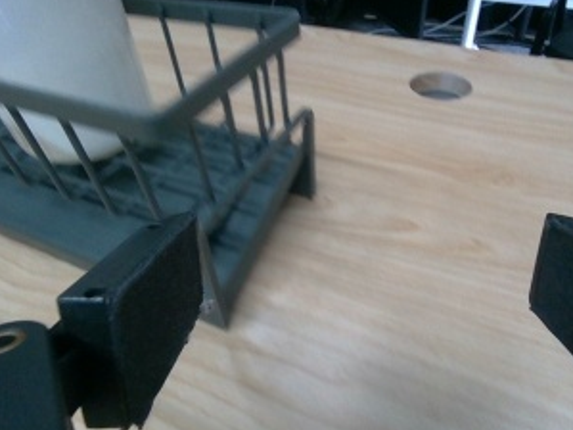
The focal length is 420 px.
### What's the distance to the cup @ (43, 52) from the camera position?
16.5 cm.

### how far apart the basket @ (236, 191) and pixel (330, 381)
8.2 cm.

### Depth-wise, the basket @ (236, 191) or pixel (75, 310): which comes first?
Pixel (75, 310).

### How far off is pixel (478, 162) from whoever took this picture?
25.2 cm.

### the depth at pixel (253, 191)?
20.1 cm.

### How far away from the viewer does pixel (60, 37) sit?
16.5 cm.

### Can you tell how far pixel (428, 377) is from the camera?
15.8 cm.

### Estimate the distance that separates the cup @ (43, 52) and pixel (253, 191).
9.8 cm.

